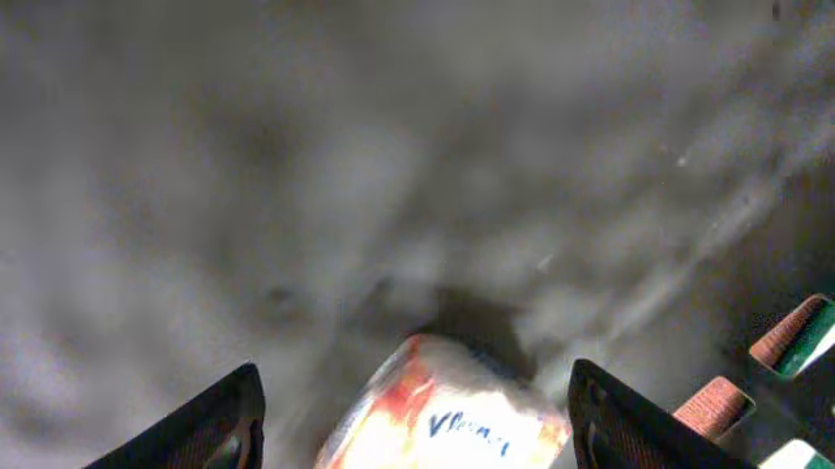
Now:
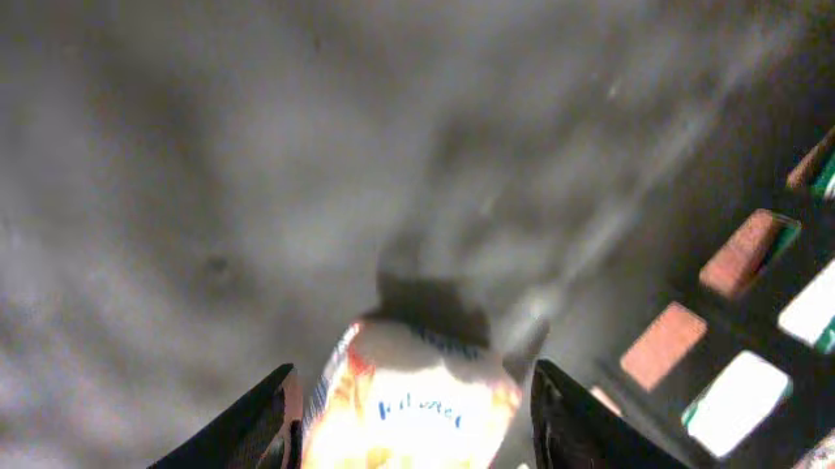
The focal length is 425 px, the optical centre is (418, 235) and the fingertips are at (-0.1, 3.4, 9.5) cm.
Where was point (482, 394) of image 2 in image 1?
[531, 423]
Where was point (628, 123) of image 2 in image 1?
[692, 193]
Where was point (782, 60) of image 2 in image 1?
out of view
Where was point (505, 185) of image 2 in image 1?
[563, 245]
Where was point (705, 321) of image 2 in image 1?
[752, 399]
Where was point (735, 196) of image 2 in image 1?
[787, 272]
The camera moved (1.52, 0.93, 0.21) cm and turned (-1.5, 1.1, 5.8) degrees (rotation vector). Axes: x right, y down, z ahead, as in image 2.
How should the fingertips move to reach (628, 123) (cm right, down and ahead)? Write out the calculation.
Same point in image 1: (692, 193)
Lens distortion: small
With the camera's turn undone = (692, 193) rotated by (1.5, -1.1, -5.8) degrees = (675, 155)
Disparity in x = 675 - 628 = 47 px
Pixels from centre = 675 - 418 = 257 px
Depth = (focal length × move right - pixels from centre × move ahead) / disparity = (425 × 1.52 - 257 × 0.21) / 47 = (646 - 53.97) / 47 = 592.03 / 47 = 12.6 cm
Right of the camera = (x - centre x) × depth / focal length = (628 - 418) × 12.6 / 425 = 6.2 cm
Down from the camera = (y - centre y) × depth / focal length = (123 - 235) × 12.6 / 425 = -3.3 cm
From the fingertips = (right, down, depth) - fingertips = (6.2, -3.3, 12.6) - (-0.1, 3.4, 9.5) = (6.3, -6.7, 3.1) cm
Between the fingers? no
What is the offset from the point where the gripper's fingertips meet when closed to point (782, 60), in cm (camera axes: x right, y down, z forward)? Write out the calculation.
Same point in image 1: out of view, so can't triangulate
Estimated depth ≈ 12.6 cm
Right of the camera ≈ 10.9 cm
Down from the camera ≈ -5.3 cm
From the fingertips = (right, down, depth) - fingertips = (10.9, -5.3, 12.6) - (-0.1, 3.4, 9.5) = (11.0, -8.7, 3.1) cm
Between the fingers? no
